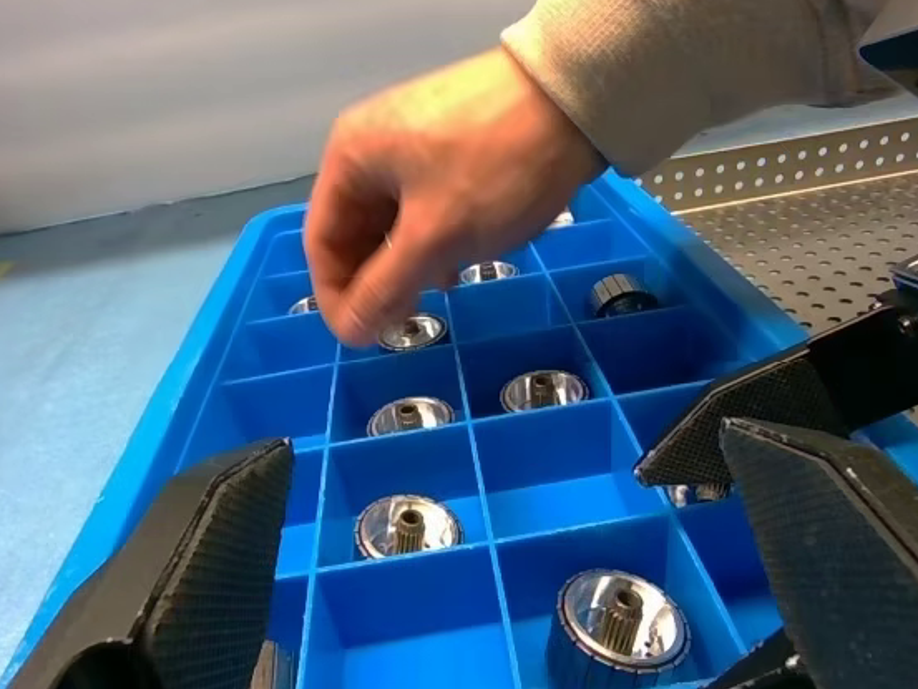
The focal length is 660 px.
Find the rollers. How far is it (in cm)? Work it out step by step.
Position in the image: (615, 615)
Edges: (550, 635), (689, 635)
Apparent size = 689 - 550 = 139 px
Actual size ≈ 3.5 cm
Depth = focal length * actual size / apparent size = 660 * 3.5 / 139 = 16.6 cm
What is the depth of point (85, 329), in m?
0.425
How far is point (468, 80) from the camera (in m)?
0.199
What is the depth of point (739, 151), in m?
0.466
